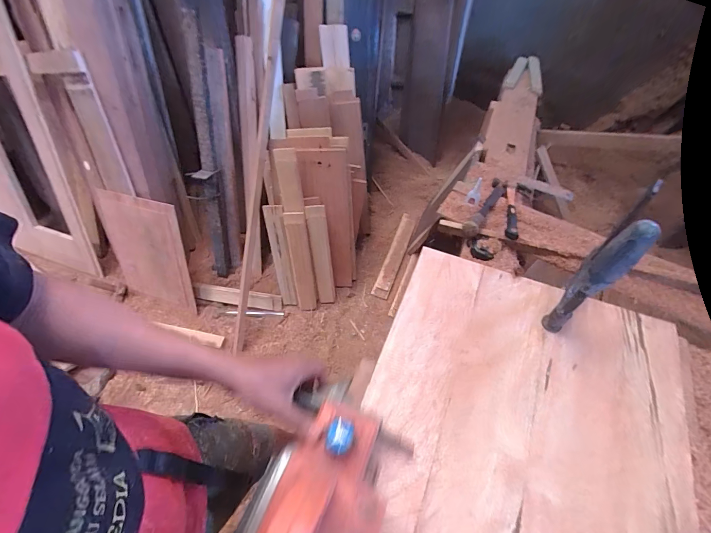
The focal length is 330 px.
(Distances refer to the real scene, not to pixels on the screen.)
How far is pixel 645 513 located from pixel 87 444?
575mm

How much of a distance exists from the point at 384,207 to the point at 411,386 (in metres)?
1.55

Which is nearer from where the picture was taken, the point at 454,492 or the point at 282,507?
the point at 282,507

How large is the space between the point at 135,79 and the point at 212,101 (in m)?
0.28

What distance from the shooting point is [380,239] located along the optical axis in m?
1.85

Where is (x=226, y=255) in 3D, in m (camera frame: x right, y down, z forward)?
(-0.675, -0.056, 1.733)

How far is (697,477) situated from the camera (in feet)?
1.36

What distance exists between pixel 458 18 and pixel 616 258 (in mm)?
1825

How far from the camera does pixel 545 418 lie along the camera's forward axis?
0.44 m

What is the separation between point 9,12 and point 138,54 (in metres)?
0.43

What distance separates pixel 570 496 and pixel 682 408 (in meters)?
0.22

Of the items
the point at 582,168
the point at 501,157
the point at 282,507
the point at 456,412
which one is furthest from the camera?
the point at 582,168

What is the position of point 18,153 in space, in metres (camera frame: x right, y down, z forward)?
(-1.701, -0.572, 1.676)

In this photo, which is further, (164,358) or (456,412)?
(456,412)

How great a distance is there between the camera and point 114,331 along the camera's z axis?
36.6cm

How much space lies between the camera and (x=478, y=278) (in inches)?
22.49

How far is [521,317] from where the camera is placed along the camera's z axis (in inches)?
20.73

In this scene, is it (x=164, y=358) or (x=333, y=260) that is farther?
(x=333, y=260)

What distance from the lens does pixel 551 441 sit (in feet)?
1.39

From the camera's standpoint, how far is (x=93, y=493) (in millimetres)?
240

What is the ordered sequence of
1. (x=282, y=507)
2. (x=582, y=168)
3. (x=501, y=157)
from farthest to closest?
1. (x=582, y=168)
2. (x=501, y=157)
3. (x=282, y=507)

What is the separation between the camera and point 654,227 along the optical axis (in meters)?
0.35

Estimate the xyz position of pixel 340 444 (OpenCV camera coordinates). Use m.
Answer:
(-0.017, 0.192, 0.358)
